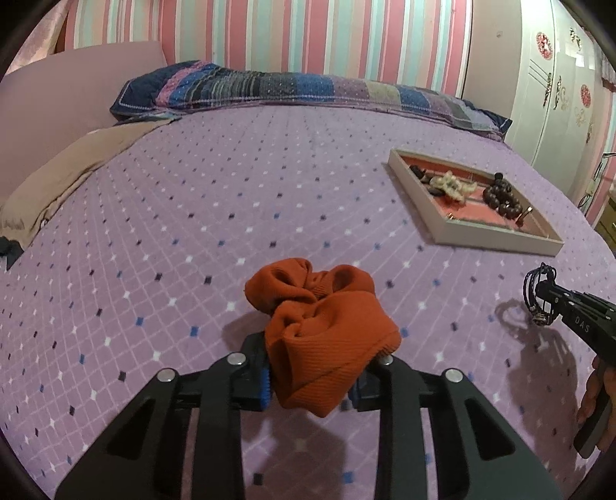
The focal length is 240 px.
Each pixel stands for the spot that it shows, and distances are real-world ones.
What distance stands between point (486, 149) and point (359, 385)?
112.7 centimetres

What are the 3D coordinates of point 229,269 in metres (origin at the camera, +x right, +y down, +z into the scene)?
(-0.071, 0.016, 0.206)

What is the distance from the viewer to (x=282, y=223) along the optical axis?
0.864 ft

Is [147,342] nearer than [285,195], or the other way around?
[147,342]

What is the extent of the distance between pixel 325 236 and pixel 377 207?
10.0 centimetres

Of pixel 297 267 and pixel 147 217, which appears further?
pixel 147 217

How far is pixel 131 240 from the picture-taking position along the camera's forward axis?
0.227m

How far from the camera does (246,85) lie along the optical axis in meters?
0.842

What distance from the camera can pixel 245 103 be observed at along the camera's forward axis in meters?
0.849

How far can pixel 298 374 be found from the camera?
7.1 centimetres

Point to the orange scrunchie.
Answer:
(321, 330)

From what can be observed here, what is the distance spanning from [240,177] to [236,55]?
1.502m

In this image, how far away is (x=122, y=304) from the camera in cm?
16.4

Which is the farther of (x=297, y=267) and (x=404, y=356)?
(x=404, y=356)

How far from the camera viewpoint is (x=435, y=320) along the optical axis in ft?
0.584

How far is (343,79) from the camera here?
885mm

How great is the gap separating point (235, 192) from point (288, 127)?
0.373 meters

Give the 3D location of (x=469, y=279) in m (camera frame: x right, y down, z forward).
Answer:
(0.177, 0.029, 0.216)
